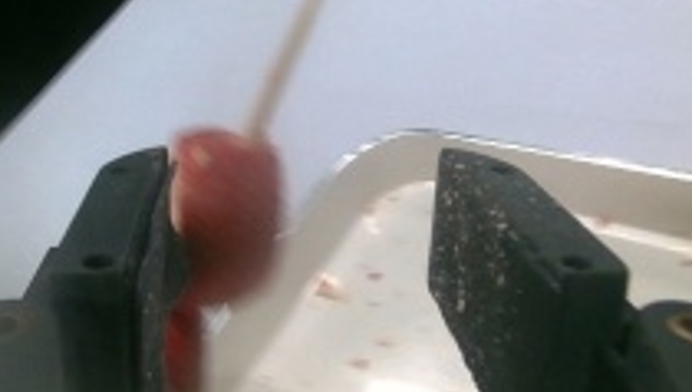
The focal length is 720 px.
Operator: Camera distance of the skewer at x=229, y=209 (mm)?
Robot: 130 millimeters
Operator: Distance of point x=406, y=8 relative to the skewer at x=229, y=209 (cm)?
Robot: 21.4 centimeters
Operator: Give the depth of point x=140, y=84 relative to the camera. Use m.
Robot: 0.414 meters
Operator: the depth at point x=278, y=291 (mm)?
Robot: 233 millimeters
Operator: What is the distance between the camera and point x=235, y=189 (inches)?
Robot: 5.2 inches
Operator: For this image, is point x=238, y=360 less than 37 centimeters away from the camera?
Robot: yes
